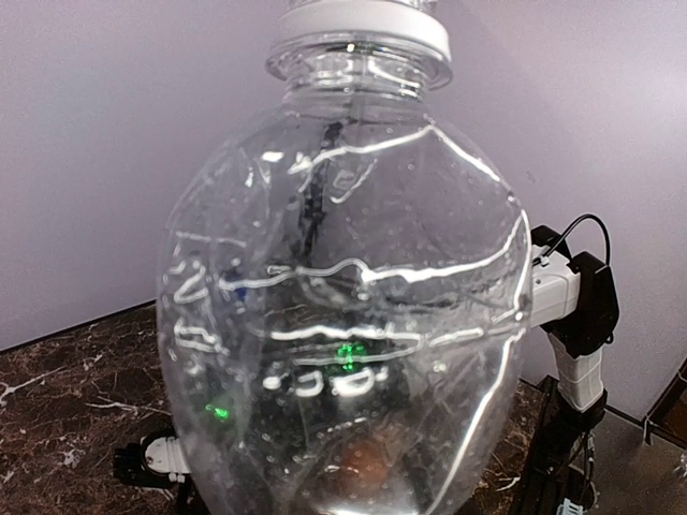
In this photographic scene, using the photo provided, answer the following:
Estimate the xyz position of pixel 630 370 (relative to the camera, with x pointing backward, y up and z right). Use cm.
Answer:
(-59.5, -24.2, 64.3)

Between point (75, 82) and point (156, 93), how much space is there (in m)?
0.15

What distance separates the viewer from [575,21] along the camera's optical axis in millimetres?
517

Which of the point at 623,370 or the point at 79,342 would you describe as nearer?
the point at 79,342

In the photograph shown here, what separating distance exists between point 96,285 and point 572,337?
72.4cm

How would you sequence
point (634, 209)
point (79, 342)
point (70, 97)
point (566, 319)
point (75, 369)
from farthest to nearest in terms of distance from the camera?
1. point (634, 209)
2. point (79, 342)
3. point (75, 369)
4. point (70, 97)
5. point (566, 319)

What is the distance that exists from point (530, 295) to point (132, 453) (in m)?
0.35

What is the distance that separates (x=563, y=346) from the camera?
0.35m

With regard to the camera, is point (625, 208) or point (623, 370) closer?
point (625, 208)

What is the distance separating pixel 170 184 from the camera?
62.8 centimetres

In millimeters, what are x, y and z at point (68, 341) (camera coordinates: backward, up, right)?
(-496, -138, -447)

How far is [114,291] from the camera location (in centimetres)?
61.0

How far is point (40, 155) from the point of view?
16.01 inches

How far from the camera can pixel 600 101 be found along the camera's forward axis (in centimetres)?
53.9

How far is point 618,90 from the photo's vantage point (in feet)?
1.67

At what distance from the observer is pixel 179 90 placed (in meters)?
0.56

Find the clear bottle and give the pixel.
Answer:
(344, 322)

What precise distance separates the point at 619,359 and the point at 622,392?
0.08 m
